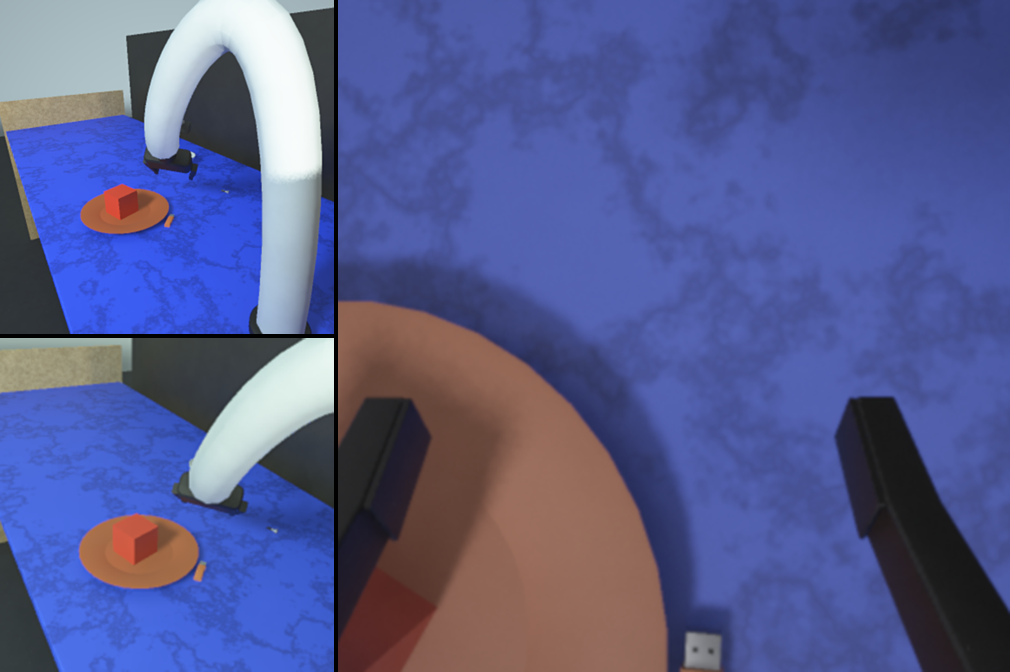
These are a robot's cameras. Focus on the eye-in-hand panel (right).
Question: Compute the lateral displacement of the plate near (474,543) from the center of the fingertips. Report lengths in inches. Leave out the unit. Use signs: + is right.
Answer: -2.5

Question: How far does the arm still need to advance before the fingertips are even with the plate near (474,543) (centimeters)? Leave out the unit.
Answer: 1.7

